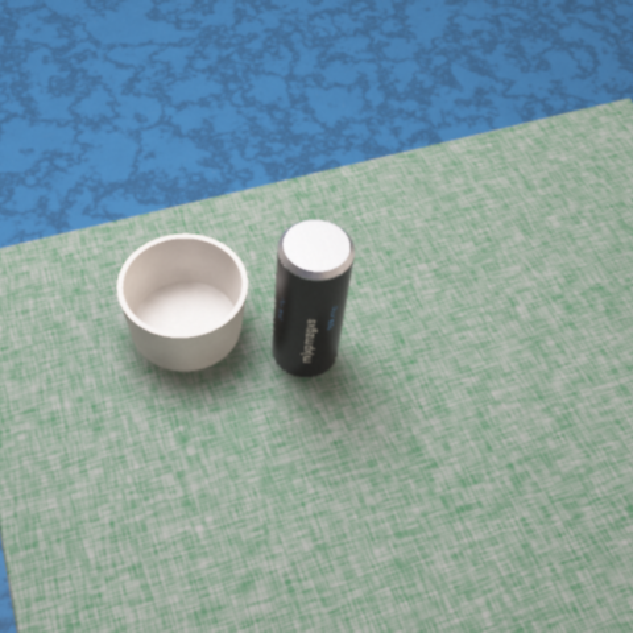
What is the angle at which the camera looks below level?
54 degrees
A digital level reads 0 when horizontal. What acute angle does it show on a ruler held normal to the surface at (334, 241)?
90 degrees
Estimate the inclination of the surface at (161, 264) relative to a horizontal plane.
85 degrees
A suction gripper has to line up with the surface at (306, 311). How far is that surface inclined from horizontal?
90 degrees
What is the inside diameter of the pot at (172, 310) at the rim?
0.093 metres
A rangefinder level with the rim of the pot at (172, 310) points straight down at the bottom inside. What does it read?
0.052 metres
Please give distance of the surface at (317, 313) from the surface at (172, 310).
0.156 metres
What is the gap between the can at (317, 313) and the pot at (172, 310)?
0.024 metres
